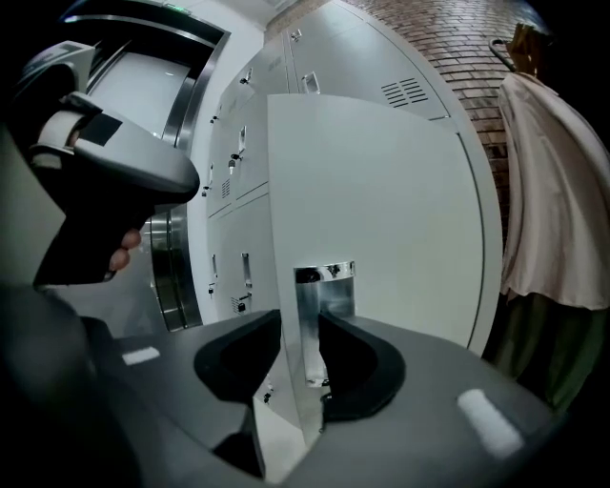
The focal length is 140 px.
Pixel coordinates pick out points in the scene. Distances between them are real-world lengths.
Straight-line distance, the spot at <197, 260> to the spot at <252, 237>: 0.420 m.
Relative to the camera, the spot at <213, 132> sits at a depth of 0.607 m.
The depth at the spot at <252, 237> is 0.386 m.
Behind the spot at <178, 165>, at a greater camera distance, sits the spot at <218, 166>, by 0.467 m.
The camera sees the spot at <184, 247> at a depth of 0.536 m.
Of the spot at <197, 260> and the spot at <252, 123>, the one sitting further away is the spot at <197, 260>.
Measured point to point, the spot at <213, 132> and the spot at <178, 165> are 0.898 m apart.
